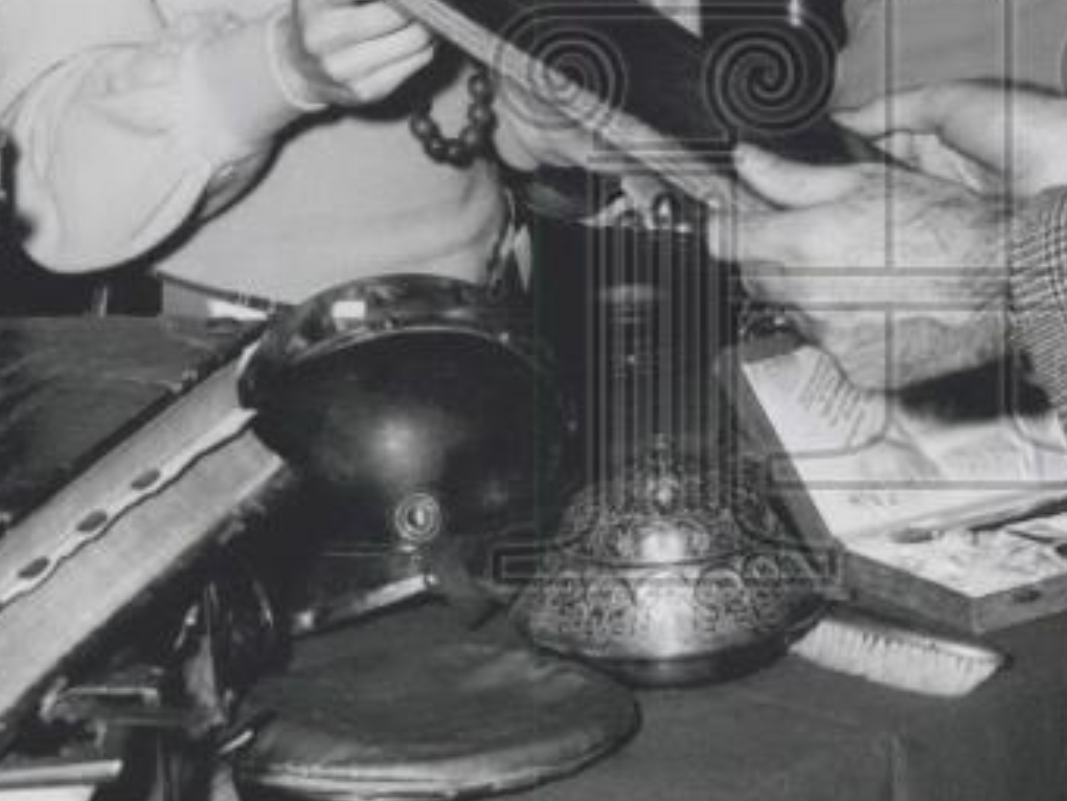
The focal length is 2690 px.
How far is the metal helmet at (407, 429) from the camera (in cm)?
128.3
